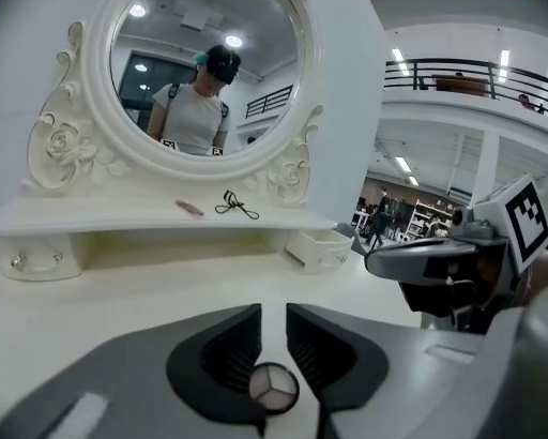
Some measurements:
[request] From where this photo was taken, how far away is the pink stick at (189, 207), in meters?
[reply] 0.256 m.
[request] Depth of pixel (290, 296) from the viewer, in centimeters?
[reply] 25.0 cm.
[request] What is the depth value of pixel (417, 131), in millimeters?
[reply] 2033 mm.
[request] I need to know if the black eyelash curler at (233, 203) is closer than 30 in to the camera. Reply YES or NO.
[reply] YES.
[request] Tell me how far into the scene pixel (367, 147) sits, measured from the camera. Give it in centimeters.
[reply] 71.7 cm.
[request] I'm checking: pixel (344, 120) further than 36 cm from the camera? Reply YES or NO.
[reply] YES.
